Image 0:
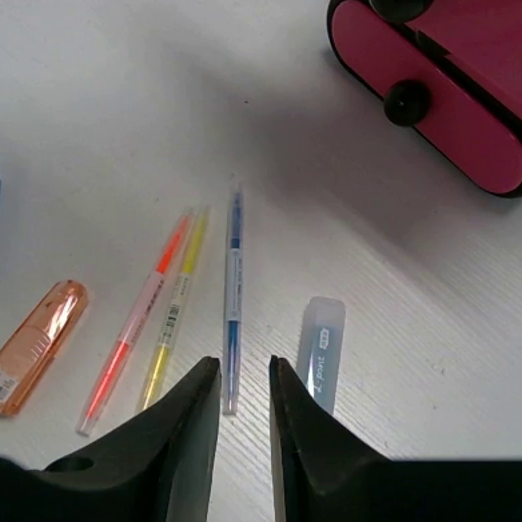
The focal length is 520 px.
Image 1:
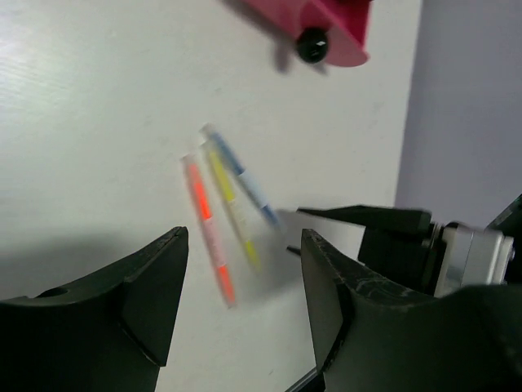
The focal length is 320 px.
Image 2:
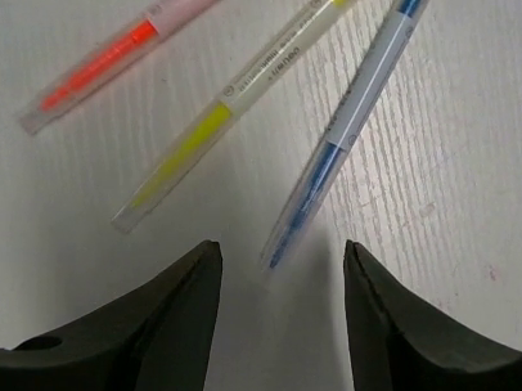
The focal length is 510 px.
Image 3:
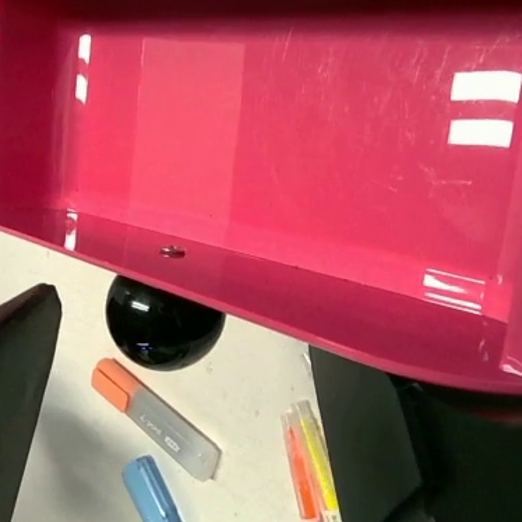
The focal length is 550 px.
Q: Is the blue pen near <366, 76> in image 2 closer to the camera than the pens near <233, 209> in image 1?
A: yes
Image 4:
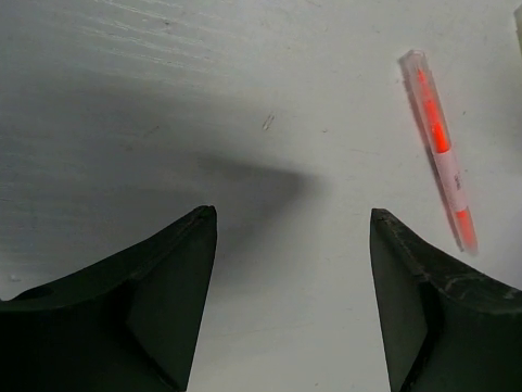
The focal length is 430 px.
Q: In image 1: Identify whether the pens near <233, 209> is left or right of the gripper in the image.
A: left
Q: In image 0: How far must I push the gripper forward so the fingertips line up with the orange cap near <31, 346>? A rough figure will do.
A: 86mm
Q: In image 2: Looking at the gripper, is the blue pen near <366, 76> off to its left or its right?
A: right
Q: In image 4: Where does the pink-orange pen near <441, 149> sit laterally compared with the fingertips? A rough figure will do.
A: right 70mm
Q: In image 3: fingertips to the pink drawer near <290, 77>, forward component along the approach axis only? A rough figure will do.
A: 35mm
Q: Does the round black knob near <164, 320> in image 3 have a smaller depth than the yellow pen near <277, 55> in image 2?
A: yes
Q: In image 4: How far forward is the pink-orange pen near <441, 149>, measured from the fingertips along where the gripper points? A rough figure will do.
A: 57mm
